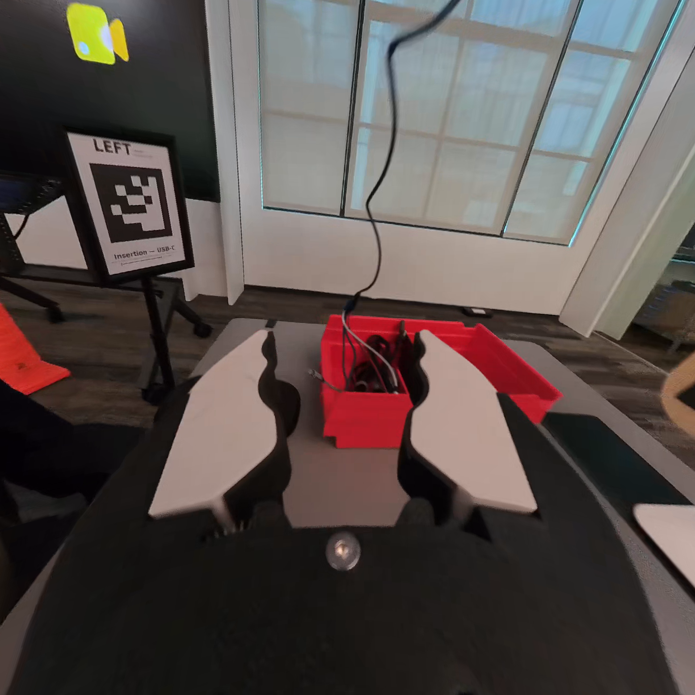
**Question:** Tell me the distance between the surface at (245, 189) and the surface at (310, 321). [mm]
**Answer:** 1256

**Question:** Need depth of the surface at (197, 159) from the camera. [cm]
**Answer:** 112.5

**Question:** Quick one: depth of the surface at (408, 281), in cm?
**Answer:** 293.2

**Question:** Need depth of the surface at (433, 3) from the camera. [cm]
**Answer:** 205.9

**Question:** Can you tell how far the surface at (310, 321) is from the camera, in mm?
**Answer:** 2420

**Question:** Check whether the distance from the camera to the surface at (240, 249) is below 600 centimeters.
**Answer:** yes

